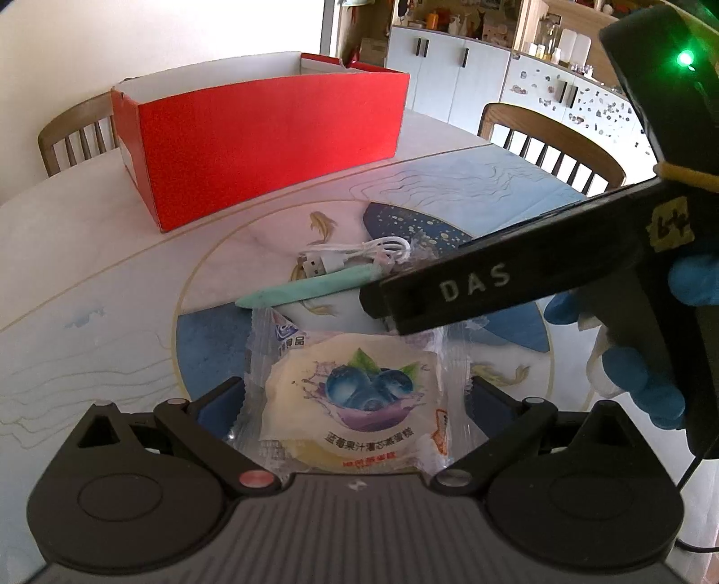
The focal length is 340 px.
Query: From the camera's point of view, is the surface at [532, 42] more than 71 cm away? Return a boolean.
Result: true
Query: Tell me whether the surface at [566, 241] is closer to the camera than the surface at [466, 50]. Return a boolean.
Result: true
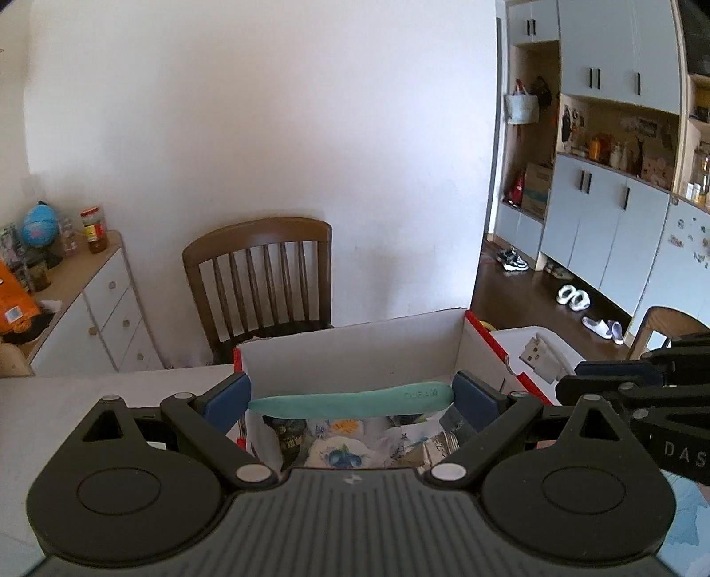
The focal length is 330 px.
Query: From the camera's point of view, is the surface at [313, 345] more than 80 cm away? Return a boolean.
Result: false
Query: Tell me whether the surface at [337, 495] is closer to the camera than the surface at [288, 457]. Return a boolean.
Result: true
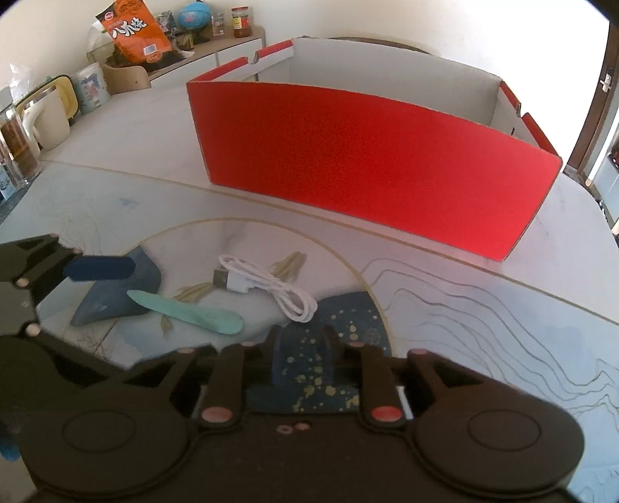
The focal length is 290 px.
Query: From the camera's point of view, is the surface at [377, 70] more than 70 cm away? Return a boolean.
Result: false
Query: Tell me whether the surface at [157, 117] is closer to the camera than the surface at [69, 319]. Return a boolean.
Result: false
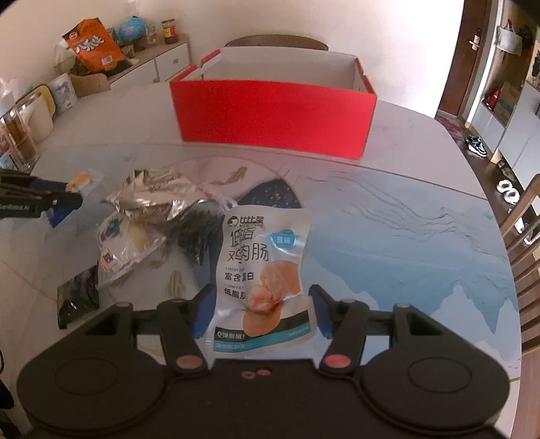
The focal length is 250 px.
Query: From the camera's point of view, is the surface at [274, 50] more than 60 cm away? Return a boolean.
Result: false
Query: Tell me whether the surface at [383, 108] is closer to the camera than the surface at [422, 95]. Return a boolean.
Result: true
